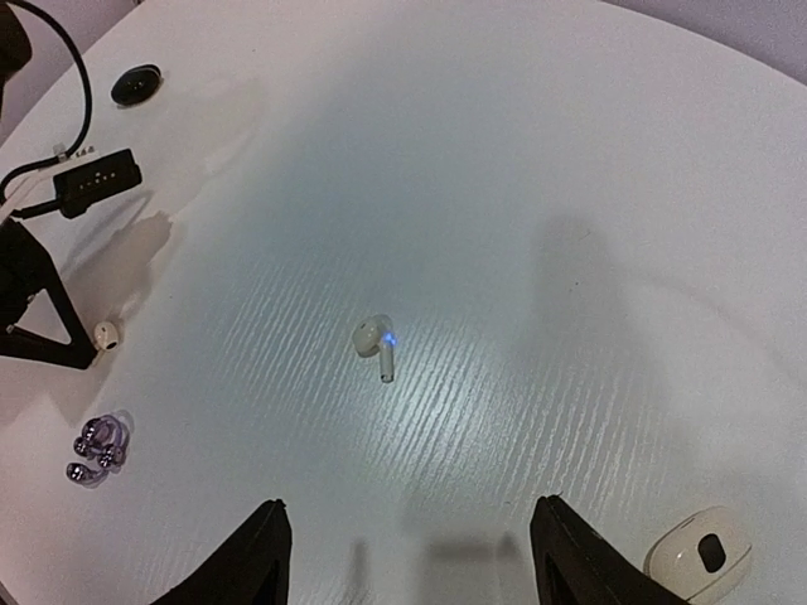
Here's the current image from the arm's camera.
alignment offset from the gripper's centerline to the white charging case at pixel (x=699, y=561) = 5 inches to the right / 3 inches down.
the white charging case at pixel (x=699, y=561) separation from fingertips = 6 inches.
